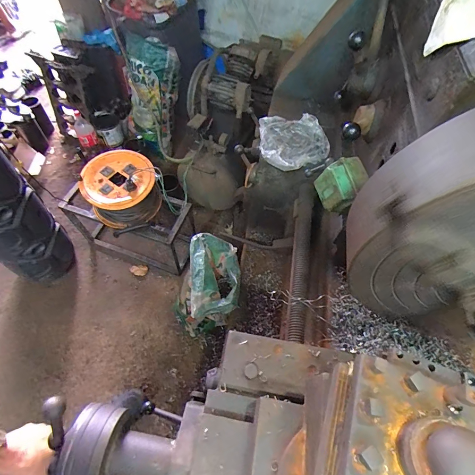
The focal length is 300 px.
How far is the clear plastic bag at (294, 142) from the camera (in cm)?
92.3
